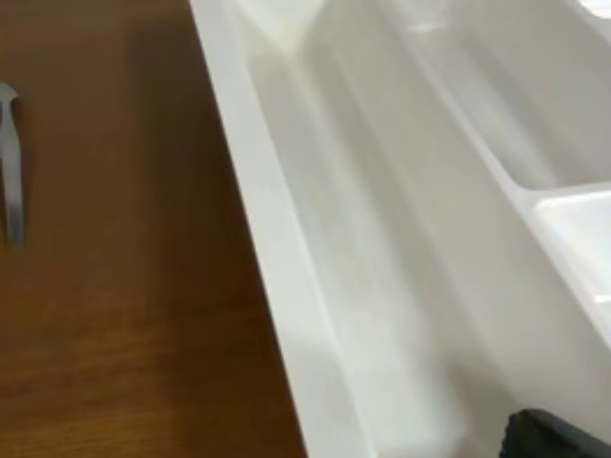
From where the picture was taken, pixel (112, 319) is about 30cm away.
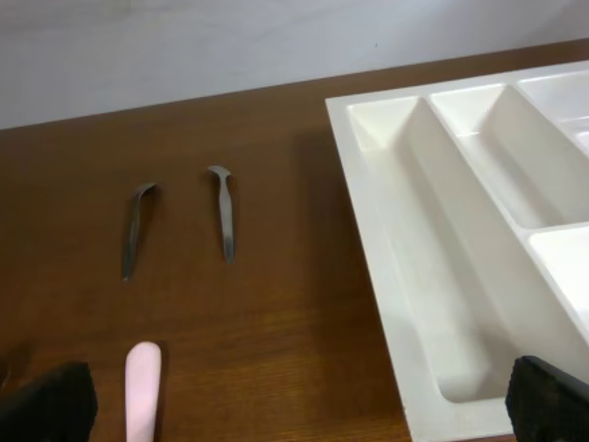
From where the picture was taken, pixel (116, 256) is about 36cm away.
